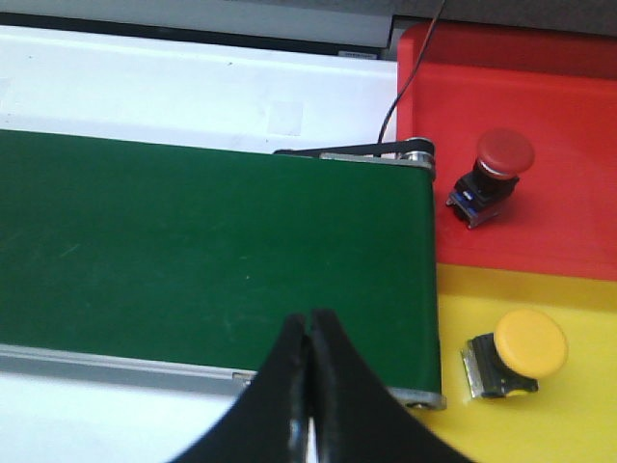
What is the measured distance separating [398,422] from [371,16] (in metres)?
0.423

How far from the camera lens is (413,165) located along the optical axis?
0.316 meters

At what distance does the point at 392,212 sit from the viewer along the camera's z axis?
29.9cm

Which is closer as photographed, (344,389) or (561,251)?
(344,389)

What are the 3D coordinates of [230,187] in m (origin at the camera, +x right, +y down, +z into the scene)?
(-0.052, -0.022, 0.307)

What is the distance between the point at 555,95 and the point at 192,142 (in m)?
0.336

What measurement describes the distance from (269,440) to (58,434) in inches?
11.59

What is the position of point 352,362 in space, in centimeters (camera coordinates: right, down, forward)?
(0.8, 2.6, 8.8)

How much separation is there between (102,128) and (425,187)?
0.944 ft

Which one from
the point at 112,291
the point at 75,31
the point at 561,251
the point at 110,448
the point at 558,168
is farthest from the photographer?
the point at 75,31

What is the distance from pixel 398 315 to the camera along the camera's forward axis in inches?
10.40

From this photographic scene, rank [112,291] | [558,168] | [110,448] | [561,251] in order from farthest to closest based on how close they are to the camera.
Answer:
[558,168], [561,251], [110,448], [112,291]

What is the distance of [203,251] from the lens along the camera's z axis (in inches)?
11.21

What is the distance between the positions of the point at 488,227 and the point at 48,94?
40.4cm

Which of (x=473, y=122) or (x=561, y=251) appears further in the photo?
(x=473, y=122)

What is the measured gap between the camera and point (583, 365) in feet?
1.042

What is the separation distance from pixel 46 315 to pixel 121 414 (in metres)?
0.084

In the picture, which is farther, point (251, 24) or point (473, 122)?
point (251, 24)

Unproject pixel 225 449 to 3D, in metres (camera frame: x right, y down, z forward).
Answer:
(-0.011, 0.030, 0.063)

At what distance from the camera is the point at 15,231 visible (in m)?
0.290

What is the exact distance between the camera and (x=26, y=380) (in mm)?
311

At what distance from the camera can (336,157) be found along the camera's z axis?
319 mm

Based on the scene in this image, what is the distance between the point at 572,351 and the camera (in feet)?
1.055
